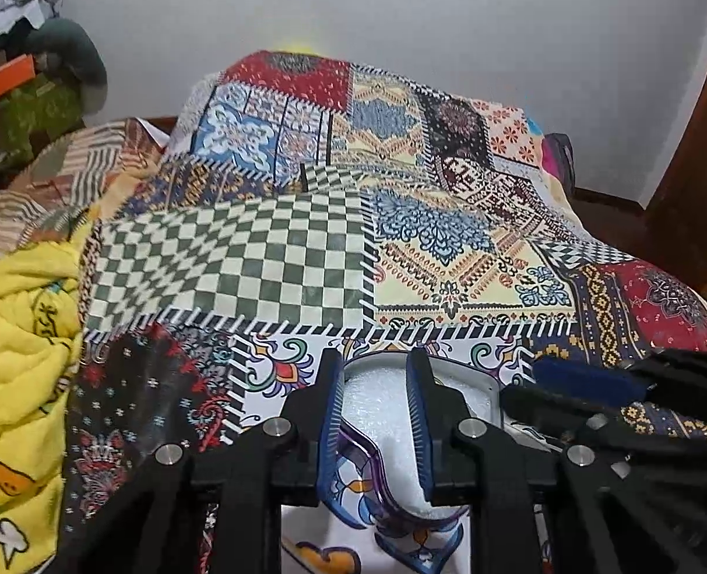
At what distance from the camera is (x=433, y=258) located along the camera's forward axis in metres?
0.274

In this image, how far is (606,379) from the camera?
124 millimetres

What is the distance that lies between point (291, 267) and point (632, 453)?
230mm

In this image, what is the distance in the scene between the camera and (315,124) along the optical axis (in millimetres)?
562

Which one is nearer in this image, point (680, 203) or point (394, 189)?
point (394, 189)

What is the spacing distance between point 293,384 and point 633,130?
7.009 feet

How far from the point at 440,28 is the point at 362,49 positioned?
320 mm

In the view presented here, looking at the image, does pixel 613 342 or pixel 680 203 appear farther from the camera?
pixel 680 203

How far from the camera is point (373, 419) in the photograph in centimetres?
18.1

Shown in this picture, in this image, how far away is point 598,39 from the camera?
1.037 metres

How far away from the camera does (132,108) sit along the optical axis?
4.002ft

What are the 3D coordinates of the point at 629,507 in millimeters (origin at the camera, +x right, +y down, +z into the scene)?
(54, 46, 45)

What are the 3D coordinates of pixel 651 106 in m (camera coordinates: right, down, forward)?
(1.599, -0.962, 1.233)

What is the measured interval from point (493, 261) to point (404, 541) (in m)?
0.225

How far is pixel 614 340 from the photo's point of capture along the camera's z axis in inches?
10.35

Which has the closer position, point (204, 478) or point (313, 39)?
point (204, 478)

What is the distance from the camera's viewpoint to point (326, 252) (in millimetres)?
267
